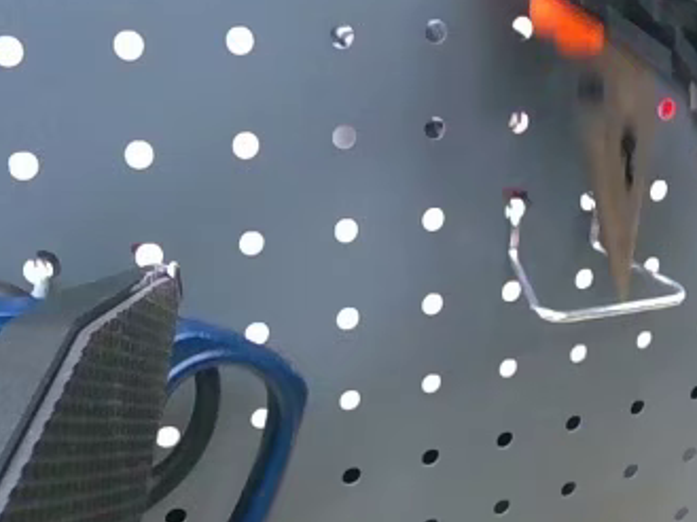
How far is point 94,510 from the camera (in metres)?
0.079

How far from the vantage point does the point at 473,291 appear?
0.763ft

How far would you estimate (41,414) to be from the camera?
71 mm

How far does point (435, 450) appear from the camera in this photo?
0.251 meters

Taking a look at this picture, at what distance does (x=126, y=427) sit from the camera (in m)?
0.088

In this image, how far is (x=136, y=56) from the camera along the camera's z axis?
179mm

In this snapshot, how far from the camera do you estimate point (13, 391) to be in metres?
0.073

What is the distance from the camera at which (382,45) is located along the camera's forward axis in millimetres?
197

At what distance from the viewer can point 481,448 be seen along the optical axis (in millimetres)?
257
